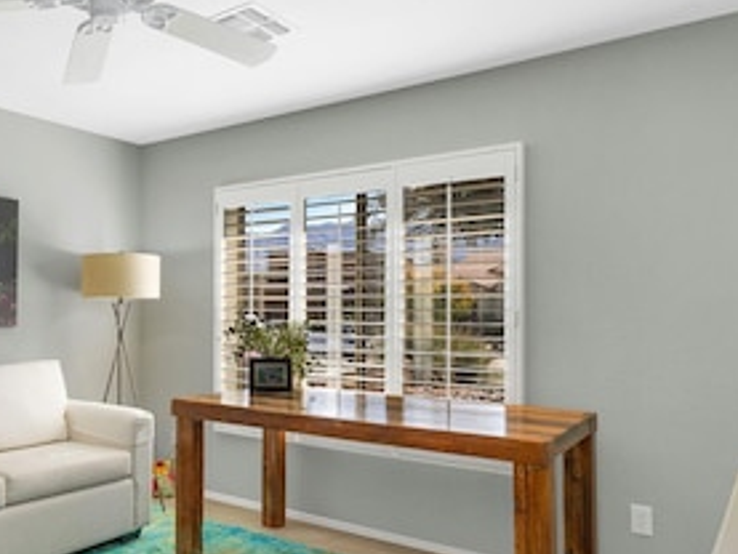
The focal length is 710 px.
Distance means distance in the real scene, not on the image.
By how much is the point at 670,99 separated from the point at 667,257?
0.64 metres

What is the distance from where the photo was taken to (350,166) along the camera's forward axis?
13.1 ft

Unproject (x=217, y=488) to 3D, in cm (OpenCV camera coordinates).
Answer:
(-98, 134, 432)

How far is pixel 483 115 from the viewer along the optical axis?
3.66 m

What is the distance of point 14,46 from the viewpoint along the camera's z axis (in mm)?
2940

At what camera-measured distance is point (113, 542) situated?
3362 mm

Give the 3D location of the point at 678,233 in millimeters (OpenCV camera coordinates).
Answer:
(1197, -163, 3237)

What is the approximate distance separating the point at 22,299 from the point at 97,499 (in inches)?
54.0

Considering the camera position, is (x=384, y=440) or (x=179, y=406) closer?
(x=384, y=440)

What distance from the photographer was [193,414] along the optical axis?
3250 mm

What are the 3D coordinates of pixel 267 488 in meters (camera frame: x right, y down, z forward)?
(-0.58, 1.19, 3.87)

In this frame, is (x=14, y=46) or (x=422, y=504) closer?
(x=14, y=46)

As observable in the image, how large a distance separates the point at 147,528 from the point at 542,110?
113 inches

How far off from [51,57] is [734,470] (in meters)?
3.33

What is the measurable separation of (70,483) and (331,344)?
1585 millimetres

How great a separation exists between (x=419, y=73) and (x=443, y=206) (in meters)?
0.66

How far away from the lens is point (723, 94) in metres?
3.19

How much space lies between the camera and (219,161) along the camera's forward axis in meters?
4.45

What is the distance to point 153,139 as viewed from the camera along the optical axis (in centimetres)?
466

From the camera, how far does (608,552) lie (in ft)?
10.7

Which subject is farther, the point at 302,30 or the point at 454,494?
the point at 454,494
